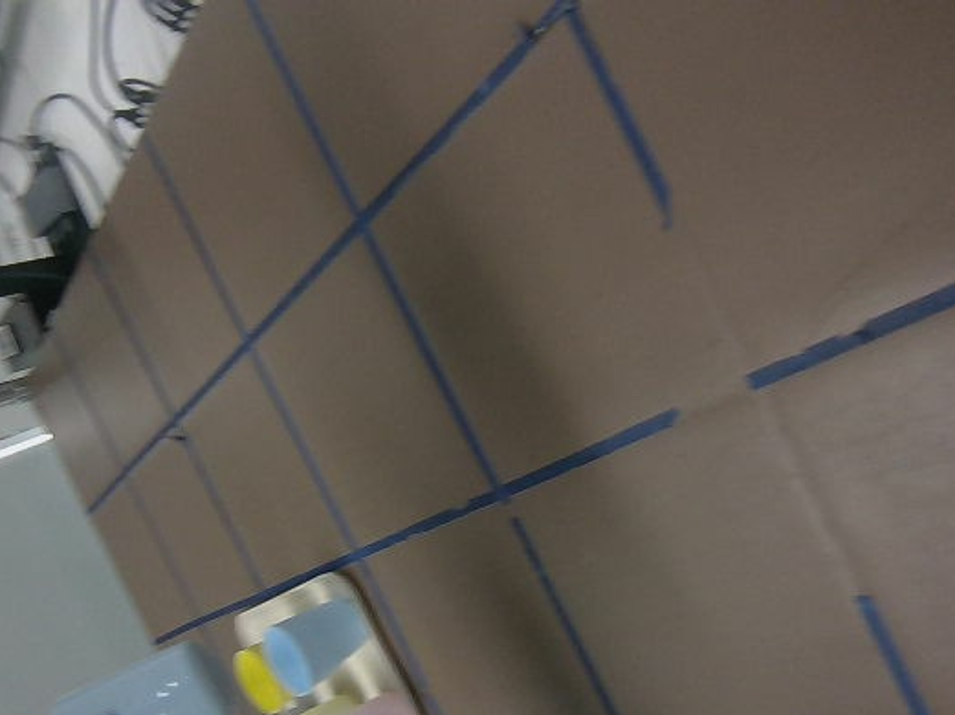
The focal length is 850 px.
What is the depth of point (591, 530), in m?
0.576
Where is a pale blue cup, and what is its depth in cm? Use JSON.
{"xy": [307, 646], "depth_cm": 74.7}
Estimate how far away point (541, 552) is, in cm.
61.3
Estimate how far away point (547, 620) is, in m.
0.634
